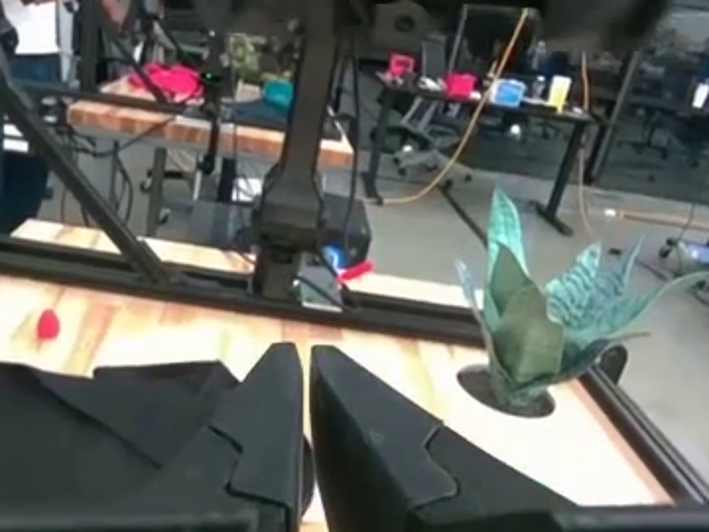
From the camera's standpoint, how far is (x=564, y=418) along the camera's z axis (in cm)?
69.8

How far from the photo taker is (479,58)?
4.548 m

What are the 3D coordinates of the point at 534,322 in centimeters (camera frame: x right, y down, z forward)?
(12.7, 4.0, 48.6)

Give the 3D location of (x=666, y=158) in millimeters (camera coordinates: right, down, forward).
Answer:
(2235, -783, 5019)

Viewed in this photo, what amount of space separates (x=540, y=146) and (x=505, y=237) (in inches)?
184.57

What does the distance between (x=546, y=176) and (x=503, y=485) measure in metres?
5.286

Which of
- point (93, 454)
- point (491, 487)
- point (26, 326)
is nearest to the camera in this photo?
point (491, 487)

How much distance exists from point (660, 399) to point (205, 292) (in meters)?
2.344

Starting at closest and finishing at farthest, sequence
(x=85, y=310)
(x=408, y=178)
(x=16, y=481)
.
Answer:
(x=16, y=481) → (x=85, y=310) → (x=408, y=178)

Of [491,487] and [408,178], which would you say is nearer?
[491,487]

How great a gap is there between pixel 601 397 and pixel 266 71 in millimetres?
1757

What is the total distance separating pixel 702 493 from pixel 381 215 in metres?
3.390

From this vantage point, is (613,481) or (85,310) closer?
(613,481)

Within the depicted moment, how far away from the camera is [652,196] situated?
512.4 centimetres

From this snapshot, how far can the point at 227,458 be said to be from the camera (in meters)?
0.065

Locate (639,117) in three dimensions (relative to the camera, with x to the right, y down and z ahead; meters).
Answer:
(2.015, -1.072, 4.936)

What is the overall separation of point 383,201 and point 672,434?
7.482 ft

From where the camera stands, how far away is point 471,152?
16.408 ft

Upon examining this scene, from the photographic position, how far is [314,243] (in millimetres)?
746

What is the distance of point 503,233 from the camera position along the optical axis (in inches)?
23.10

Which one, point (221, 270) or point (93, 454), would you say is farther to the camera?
point (221, 270)

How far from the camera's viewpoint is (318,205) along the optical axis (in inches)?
28.04

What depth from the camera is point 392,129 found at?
4728 mm
